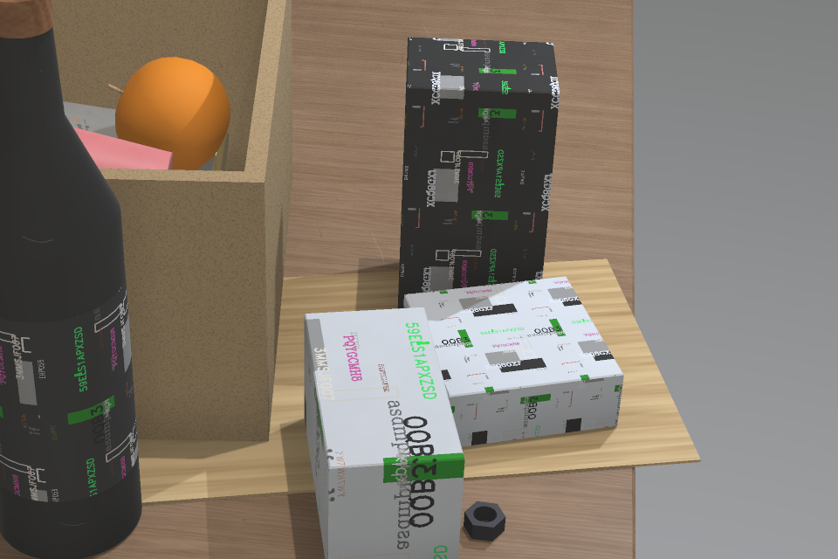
### depth from camera for the box at column 476, row 162
[m] Just the number.
0.986

### distance the nut at column 484, row 514 and the surface at column 507, row 169
[m] Just the number.
0.215

### The surface at column 71, row 61 — depth in m? Just the number.
1.126

